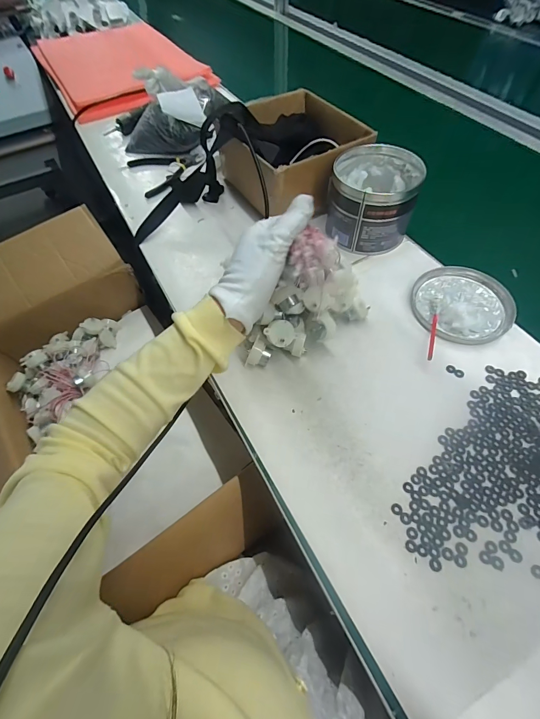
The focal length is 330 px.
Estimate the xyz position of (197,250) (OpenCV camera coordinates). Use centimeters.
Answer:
(-11.9, -18.0, 54.6)

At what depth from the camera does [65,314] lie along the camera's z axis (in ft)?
1.95

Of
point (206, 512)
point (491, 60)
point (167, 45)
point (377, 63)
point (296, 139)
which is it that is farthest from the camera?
point (491, 60)

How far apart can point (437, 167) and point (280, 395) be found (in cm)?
76.1

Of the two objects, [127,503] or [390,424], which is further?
[127,503]

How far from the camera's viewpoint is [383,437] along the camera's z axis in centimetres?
36.8

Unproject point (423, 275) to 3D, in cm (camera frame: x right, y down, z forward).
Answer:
(22.2, -12.1, 47.9)

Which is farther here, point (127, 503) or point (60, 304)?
point (60, 304)

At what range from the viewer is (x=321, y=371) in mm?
414

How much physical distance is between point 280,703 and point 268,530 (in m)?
0.25

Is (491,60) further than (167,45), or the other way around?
(491,60)

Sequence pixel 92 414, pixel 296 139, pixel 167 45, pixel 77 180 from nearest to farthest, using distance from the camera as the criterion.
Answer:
pixel 92 414 < pixel 296 139 < pixel 167 45 < pixel 77 180

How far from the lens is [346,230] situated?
1.638 ft

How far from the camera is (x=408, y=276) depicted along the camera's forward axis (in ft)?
1.58

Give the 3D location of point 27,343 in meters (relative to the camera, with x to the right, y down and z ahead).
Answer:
(-0.415, -0.028, 0.567)

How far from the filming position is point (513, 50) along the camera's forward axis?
183.8 cm

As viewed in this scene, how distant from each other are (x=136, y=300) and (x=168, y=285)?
0.650ft

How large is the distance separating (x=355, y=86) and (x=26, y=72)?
3.375 ft

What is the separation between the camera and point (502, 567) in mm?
299

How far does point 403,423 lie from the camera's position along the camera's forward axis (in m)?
0.38

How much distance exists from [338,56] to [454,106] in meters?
0.43

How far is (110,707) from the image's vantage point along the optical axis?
0.16 meters

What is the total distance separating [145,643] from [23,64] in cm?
154.9
